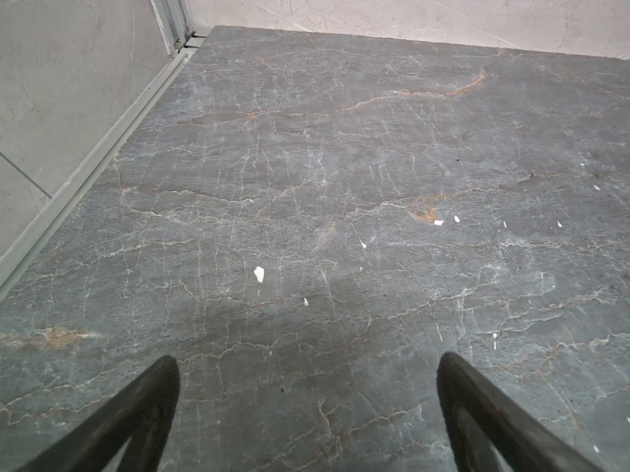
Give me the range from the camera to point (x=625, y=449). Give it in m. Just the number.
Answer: 0.131
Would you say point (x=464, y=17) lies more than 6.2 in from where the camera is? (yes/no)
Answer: Yes.
